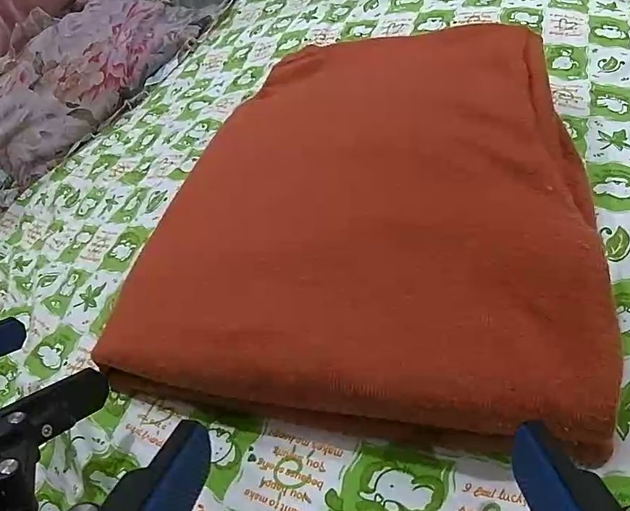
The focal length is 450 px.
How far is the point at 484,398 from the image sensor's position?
12.8 centimetres

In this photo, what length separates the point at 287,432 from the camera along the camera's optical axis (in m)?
0.17

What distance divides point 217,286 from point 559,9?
372 mm

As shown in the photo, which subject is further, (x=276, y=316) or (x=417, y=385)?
(x=276, y=316)

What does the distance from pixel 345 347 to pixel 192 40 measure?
56.6 centimetres

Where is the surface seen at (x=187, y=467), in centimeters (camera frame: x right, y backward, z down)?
(-3.3, -9.8, 5.1)

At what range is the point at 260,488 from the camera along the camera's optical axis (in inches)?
6.27

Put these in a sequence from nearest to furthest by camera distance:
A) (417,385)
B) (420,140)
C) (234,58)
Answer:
1. (417,385)
2. (420,140)
3. (234,58)

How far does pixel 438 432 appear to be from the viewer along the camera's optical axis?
15.4 cm

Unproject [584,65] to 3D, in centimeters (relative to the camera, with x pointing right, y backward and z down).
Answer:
(20.7, -28.6, -15.9)

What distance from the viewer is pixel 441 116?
0.737 ft

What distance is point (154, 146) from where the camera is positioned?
16.98 inches

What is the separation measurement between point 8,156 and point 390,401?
620 millimetres

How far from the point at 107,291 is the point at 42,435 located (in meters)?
0.17

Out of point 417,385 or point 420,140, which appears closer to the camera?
point 417,385

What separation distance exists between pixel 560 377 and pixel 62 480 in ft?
0.78

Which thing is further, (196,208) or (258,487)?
(196,208)

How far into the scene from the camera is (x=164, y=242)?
24.9 centimetres

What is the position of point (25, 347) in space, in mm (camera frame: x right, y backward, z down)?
(-218, -277, 60)

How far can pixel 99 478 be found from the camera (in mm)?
173

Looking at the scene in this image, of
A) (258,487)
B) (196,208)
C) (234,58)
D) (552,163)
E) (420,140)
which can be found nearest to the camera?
(258,487)

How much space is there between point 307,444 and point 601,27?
1.298ft

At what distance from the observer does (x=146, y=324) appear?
21.1 cm
